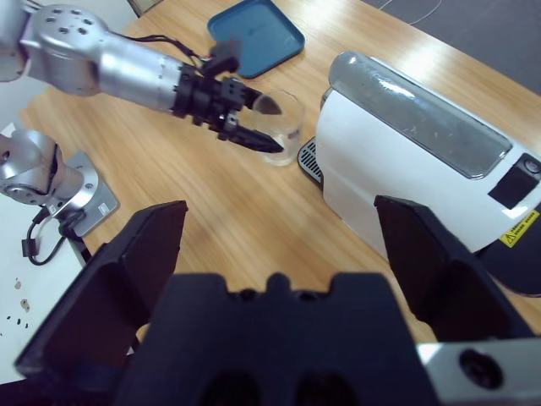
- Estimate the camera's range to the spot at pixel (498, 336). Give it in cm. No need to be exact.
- 6 centimeters from the camera.
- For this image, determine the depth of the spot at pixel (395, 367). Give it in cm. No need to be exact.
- I'd estimate 4 centimeters.
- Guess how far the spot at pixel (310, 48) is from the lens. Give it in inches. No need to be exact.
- Depth: 22 inches.
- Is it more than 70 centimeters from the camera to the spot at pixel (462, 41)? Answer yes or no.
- Yes
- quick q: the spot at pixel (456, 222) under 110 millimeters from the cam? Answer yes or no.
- No
